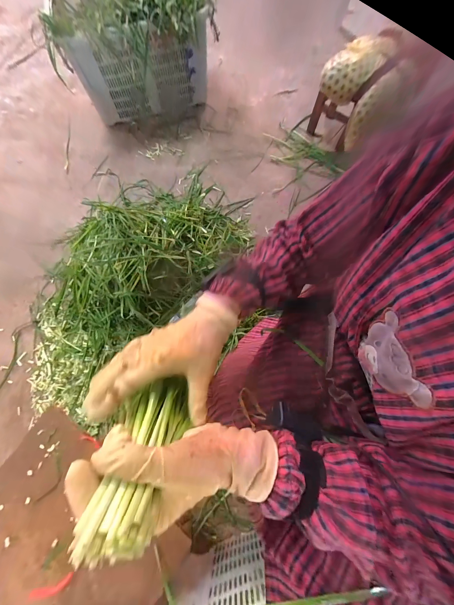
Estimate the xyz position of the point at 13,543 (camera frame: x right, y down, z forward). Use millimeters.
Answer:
(-426, 480, 442)

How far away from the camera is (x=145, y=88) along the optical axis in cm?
126.4

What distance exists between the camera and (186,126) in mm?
1315

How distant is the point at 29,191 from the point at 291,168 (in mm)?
1211

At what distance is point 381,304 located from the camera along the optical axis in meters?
0.226

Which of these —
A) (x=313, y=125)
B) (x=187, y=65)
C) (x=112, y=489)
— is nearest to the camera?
(x=112, y=489)

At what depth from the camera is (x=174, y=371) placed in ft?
0.810

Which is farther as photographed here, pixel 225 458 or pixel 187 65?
pixel 187 65

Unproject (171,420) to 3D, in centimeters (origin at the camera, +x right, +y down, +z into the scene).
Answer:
(-6.1, 12.9, 24.1)

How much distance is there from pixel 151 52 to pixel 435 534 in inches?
72.00

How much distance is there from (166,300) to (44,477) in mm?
526

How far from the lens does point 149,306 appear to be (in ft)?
2.534

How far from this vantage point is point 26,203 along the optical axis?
3.078 ft

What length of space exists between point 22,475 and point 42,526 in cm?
11.0

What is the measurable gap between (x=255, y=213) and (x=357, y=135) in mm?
527

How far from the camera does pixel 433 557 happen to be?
0.648 ft

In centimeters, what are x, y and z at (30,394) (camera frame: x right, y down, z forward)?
(-69.5, 32.6, 78.5)

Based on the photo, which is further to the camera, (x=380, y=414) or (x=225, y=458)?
(x=380, y=414)

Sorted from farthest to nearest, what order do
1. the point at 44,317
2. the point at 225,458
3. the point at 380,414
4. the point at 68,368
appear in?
the point at 44,317 > the point at 68,368 > the point at 380,414 > the point at 225,458

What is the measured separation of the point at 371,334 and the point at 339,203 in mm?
162

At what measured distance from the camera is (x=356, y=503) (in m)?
0.219

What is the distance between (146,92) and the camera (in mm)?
1295

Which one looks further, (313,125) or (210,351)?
(313,125)
